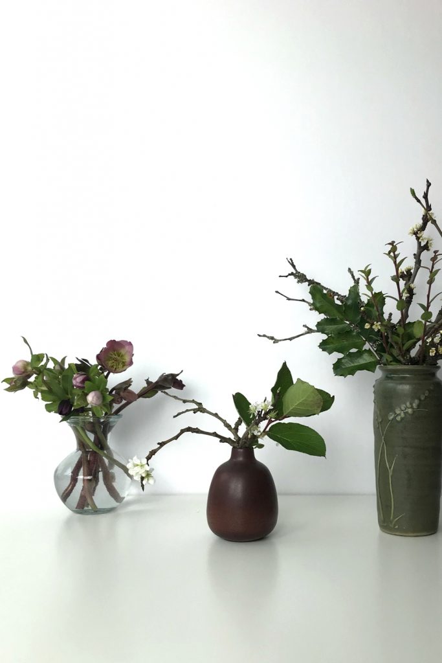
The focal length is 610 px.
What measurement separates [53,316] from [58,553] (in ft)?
1.58

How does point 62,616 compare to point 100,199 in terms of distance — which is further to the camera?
point 100,199

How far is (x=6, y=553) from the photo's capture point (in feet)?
2.89

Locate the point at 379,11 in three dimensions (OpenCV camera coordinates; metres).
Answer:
(0.31, -0.61, 1.18)

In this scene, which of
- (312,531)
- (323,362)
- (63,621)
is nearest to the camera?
(63,621)

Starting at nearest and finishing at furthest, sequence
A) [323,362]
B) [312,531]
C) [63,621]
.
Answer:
[63,621] < [312,531] < [323,362]

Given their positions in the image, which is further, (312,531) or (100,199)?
(100,199)

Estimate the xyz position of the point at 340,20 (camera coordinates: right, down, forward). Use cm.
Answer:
(23, -60, 119)

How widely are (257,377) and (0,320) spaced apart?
513mm

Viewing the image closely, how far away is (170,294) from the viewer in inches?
46.8

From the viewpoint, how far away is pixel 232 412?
117 centimetres

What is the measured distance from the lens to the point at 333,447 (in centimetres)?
118

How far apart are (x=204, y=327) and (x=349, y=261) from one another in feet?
1.00

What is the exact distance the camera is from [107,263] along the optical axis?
3.92ft

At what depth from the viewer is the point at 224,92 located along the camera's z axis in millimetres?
1190

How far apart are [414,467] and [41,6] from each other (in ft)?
3.60

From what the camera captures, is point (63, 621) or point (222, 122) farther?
point (222, 122)

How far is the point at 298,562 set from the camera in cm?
81

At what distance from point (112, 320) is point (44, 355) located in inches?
7.1

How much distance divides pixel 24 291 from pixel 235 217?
1.43 ft

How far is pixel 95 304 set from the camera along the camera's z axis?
3.92 ft

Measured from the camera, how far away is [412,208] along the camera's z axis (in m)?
1.17

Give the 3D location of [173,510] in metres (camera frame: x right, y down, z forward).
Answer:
(-0.08, 0.32, 1.09)
